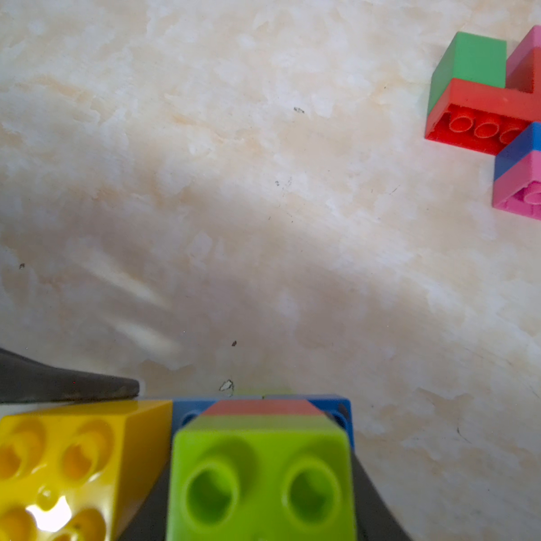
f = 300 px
**What is the Euclidean distance from the gripper fingertips to the lime brick? (Unit: cm) Just the number.**
4.8

